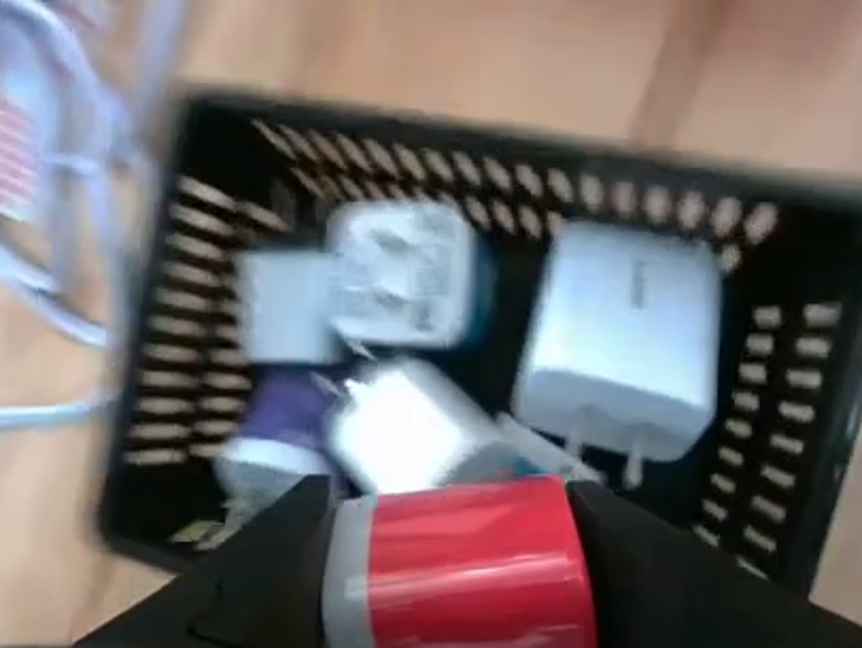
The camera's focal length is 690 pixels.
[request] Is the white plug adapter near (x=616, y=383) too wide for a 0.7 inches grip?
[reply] Yep.
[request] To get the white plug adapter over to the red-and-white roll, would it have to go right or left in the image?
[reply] Left.
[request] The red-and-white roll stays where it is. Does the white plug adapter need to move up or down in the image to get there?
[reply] Down.
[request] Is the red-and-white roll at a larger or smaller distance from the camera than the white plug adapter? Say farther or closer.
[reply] Closer.
